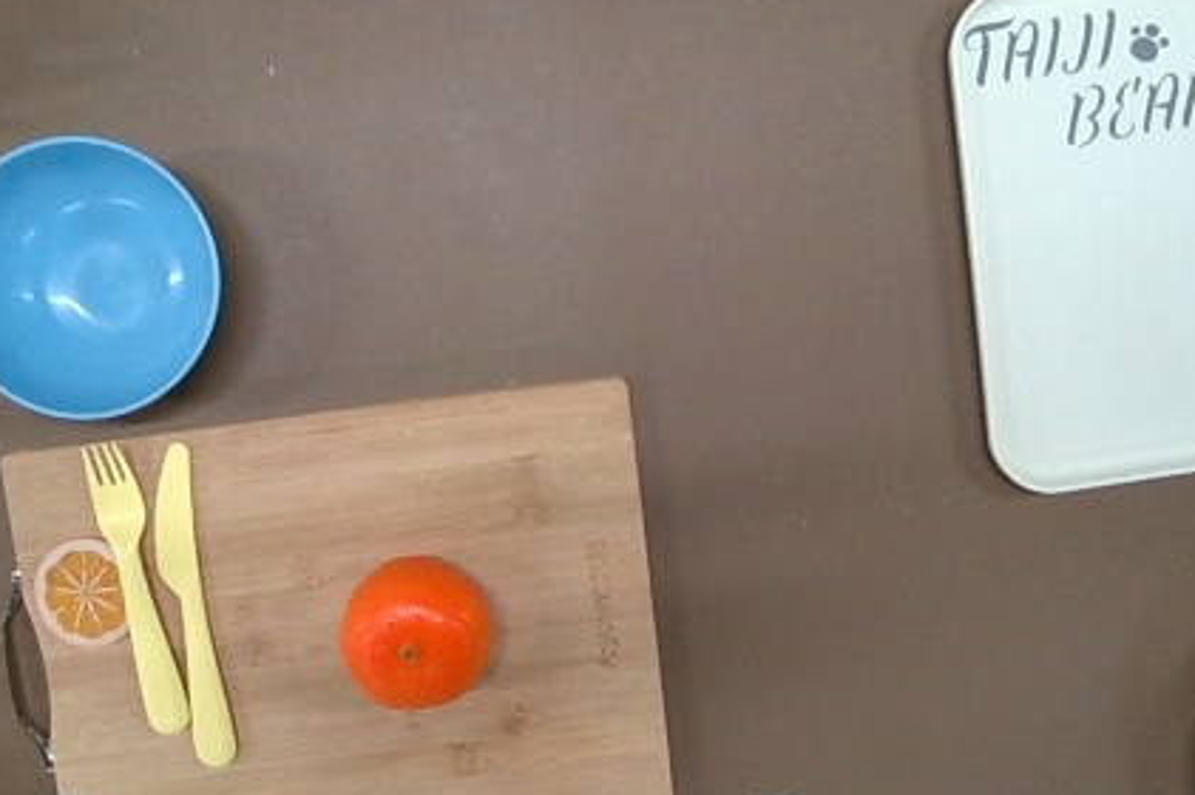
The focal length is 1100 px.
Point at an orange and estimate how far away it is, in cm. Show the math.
Location: (415, 620)
Opposite edges: (417, 557), (417, 708)
Size in the image = 708 - 557 = 151 px
Actual size ≈ 7.2 cm
Depth = focal length · actual size / size in the image = 1100 · 7.2 / 151 = 52.5 cm
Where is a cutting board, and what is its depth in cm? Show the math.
Location: (509, 481)
Opposite edges: (45, 666), (648, 594)
Size in the image = √((648 - 45)² + (666 - 594)²) = 607 px
Actual size ≈ 32.2 cm
Depth = focal length · actual size / size in the image = 1100 · 32.2 / 607 = 58.4 cm
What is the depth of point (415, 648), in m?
0.52
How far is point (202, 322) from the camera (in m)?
0.55
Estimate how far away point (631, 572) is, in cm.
57.9
